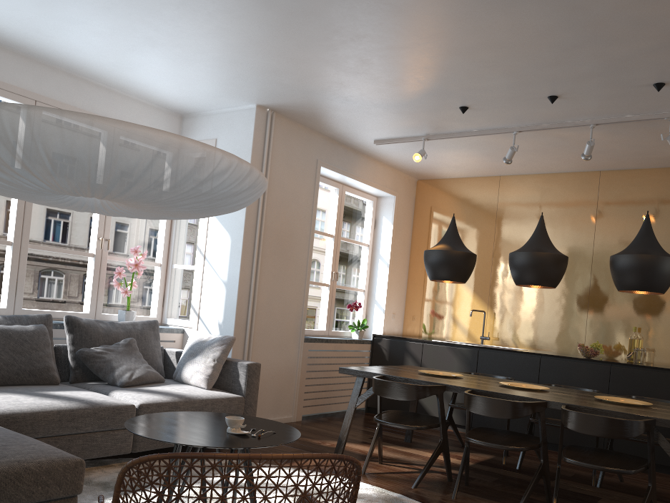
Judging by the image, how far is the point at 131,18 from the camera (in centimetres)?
408

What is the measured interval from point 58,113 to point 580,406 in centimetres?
316

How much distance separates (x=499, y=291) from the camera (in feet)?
22.9

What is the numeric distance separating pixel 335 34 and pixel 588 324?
4.06 metres

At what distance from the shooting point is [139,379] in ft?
14.4

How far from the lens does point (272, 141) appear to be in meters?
5.63

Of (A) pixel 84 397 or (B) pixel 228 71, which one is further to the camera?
(B) pixel 228 71

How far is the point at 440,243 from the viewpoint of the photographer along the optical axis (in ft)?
16.1

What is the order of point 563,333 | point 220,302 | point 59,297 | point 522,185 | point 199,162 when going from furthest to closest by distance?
point 59,297 → point 522,185 → point 563,333 → point 220,302 → point 199,162

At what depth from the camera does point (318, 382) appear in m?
6.28

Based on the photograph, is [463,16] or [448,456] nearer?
[463,16]

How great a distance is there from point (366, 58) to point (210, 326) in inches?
103

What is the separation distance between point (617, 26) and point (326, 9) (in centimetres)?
160

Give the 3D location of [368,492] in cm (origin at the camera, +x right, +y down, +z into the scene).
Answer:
(21, 147, 376)

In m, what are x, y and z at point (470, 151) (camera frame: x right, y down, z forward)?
(1.33, -0.98, 6.30)

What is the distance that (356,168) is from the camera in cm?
675

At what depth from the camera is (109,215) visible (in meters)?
3.02

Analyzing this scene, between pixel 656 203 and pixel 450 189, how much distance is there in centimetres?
222

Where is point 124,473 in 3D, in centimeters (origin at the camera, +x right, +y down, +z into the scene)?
(-52, 55, 153)

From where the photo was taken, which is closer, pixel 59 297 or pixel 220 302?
pixel 220 302

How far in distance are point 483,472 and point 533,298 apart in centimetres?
262

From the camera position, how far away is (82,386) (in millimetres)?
4305

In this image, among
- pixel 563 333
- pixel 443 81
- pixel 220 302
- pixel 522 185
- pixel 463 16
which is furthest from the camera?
pixel 522 185
